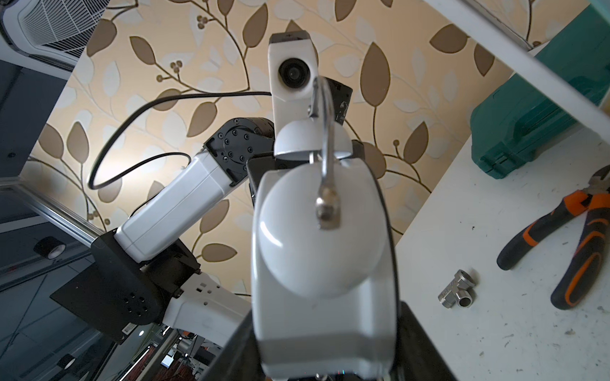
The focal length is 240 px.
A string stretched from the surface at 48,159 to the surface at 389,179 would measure 98.3 centimeters.
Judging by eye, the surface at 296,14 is 63.8 centimeters from the camera.
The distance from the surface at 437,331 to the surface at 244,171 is 34.9 centimeters.
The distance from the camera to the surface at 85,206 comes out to 77.0 centimeters.
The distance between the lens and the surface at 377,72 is 63.5 centimeters.
